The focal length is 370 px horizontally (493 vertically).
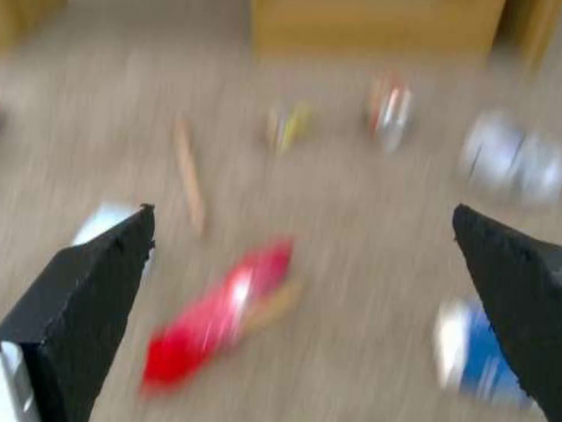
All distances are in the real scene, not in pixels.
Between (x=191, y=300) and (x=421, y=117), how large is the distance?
540 mm

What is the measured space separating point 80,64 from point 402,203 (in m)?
0.80

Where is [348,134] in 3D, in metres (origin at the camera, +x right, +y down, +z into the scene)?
(0.130, -0.111, 0.708)

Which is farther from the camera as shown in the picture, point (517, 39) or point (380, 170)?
point (517, 39)

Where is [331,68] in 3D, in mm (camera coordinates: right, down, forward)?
(119, -254, 872)

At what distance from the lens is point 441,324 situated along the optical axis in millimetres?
432

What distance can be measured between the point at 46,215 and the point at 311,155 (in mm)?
452

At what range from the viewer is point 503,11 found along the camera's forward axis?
92.1 cm

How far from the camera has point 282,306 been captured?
0.48 metres

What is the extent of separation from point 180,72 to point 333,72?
363mm

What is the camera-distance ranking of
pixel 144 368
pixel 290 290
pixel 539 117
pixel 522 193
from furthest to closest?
pixel 539 117
pixel 522 193
pixel 290 290
pixel 144 368

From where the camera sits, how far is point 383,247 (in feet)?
1.77

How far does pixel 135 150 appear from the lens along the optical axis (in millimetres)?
678

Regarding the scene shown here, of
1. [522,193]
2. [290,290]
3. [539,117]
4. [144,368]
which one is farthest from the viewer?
[539,117]

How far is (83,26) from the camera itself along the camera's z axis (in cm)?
102.7

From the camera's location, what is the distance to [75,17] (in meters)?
1.06

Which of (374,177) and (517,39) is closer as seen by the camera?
(374,177)

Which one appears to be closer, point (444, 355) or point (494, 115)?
point (444, 355)

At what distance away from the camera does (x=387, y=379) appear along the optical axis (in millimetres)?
421

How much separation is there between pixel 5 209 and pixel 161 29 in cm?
57.5

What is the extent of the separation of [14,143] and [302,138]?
1.828 ft

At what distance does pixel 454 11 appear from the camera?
0.85m

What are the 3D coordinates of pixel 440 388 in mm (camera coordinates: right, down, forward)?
(183, 153, 415)
